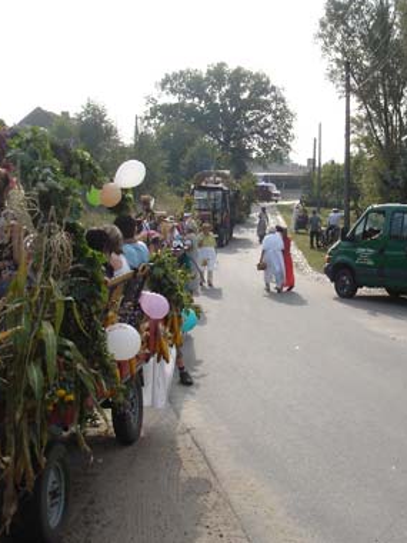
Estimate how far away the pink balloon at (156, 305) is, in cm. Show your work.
Endpoints: (139, 305), (169, 305)
Physical size ≈ 25.6 cm
Apparent size = 169 − 139 = 30 px
Focal length ≈ 810 px
Depth = focal length × physical size ÷ apparent size = 810 × 25.6 ÷ 30 = 691.2 cm
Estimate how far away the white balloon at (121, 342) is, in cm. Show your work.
Endpoints: (123, 323), (123, 361)
Physical size ≈ 26.9 cm
Apparent size = 361 − 323 = 38 px
Depth = focal length × physical size ÷ apparent size = 810 × 26.9 ÷ 38 = 573.4 cm
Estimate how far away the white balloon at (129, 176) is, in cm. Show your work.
Endpoints: (114, 174), (146, 174)
Physical size ≈ 29.5 cm
Apparent size = 146 − 114 = 32 px
Depth = focal length × physical size ÷ apparent size = 810 × 29.5 ÷ 32 = 746.7 cm
